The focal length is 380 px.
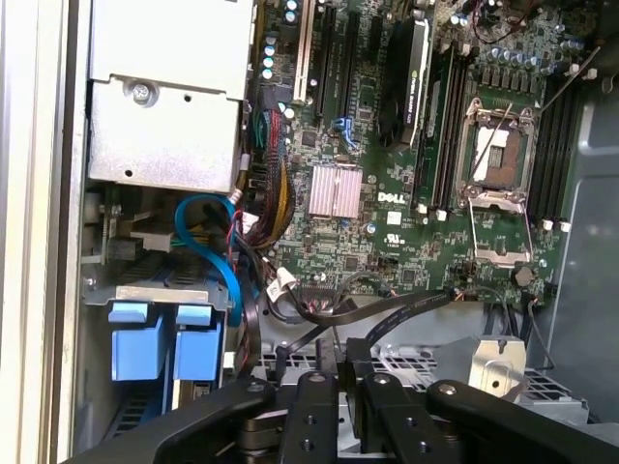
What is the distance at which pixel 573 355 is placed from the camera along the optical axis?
14.65 inches

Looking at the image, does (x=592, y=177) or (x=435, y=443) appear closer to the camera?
(x=435, y=443)

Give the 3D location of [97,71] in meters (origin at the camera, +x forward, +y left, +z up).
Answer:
(0.161, 0.091, 0.070)

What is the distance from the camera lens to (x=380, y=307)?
1.147 ft

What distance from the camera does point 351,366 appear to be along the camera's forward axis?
0.138 metres

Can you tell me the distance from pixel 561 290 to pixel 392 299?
7.25 inches

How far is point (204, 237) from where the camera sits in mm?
267

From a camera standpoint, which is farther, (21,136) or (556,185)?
(556,185)

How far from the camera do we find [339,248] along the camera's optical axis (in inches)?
13.57

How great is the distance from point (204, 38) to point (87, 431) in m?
0.218

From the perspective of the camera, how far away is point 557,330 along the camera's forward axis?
388 millimetres

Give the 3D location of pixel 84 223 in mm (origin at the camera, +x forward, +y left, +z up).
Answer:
(181, 107, 6)

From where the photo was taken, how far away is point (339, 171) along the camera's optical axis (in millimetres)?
327

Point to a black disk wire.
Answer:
[406, 309]

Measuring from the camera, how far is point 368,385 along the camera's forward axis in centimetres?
12.0

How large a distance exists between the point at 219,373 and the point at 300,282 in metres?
0.144

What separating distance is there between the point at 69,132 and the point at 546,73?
39.8 cm
